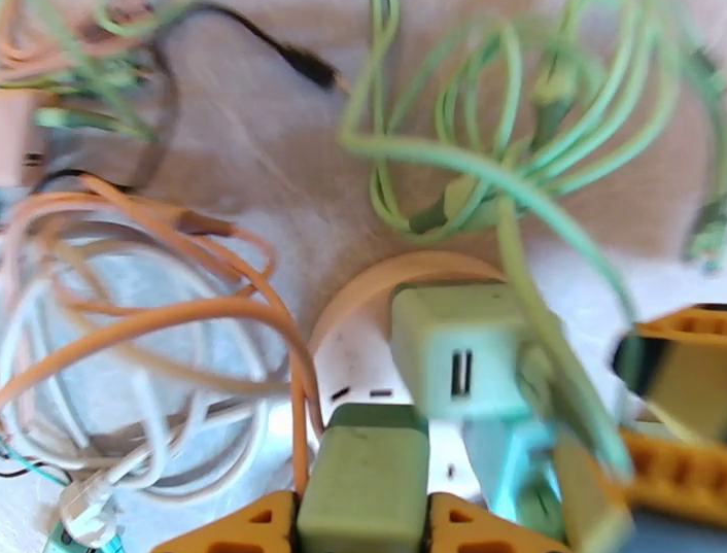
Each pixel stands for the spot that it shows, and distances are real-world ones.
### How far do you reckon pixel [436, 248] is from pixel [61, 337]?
17.2 cm

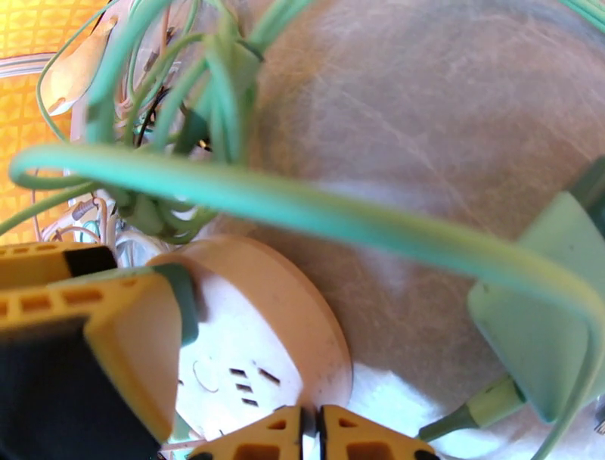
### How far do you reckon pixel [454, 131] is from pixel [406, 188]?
2.1 cm

